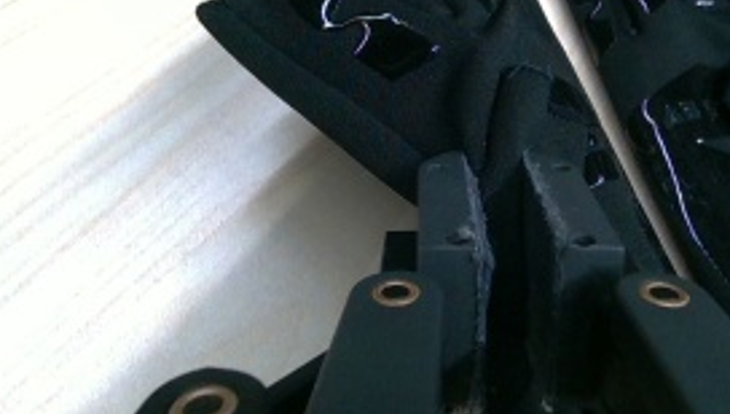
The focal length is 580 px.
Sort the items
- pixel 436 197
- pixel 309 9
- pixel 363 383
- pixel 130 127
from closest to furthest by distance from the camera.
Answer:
pixel 363 383
pixel 436 197
pixel 309 9
pixel 130 127

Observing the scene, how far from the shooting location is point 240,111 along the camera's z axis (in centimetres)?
16.9

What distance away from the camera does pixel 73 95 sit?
0.166 metres

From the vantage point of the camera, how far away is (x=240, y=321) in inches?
5.87

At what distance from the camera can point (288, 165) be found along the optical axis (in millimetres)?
165

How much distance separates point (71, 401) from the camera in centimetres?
14.0

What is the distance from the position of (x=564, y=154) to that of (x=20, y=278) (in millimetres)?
127

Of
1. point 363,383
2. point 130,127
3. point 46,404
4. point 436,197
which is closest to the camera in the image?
point 363,383

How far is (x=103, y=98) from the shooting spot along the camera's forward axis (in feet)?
0.545

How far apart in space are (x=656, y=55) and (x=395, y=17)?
0.106m

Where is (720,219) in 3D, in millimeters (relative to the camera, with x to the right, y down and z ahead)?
(103, 4, 157)

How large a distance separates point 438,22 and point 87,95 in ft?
0.340

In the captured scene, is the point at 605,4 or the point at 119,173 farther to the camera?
the point at 605,4

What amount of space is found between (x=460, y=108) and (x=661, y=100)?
9.7 centimetres

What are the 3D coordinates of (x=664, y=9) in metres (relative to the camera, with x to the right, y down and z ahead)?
(0.099, -0.065, 0.177)

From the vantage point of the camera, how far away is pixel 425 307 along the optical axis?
0.069m

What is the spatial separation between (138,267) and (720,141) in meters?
0.168

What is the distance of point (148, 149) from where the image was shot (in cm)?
16.2

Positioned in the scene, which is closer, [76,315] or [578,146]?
[578,146]

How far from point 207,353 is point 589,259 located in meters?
0.101

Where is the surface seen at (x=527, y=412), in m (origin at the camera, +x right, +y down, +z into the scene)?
(0.025, 0.031, 0.089)

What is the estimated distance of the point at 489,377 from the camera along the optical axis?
0.293ft

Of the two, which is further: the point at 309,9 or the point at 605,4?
the point at 605,4
